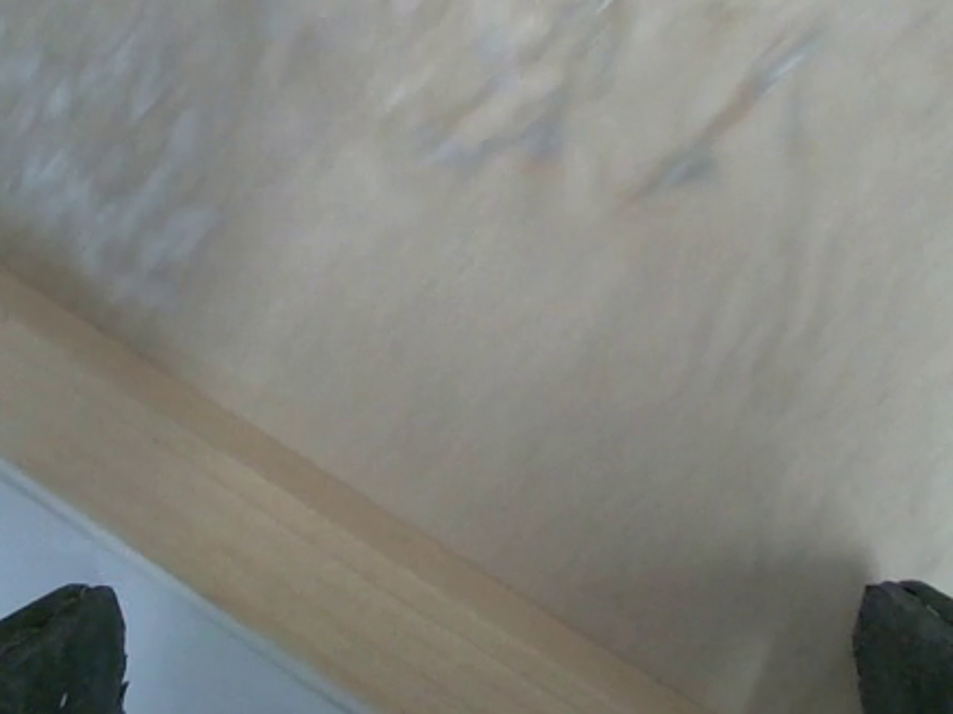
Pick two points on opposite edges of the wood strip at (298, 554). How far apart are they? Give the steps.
Real span ≈ 2.0 cm
Edge pixels: (252, 628), (341, 486)
Span in pixels = √((341 − 252)² + (628 − 486)²) = 168 px
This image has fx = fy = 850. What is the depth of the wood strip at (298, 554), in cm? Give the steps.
Depth = focal length × real span ÷ span in pixels = 850 × 2.0 ÷ 168 = 10.1 cm
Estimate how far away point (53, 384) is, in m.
0.107
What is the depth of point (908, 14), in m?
0.097
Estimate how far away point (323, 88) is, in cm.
10.8
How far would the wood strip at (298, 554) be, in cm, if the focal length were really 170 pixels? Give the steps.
Depth = focal length × real span ÷ span in pixels = 170 × 2.0 ÷ 168 = 2.0 cm
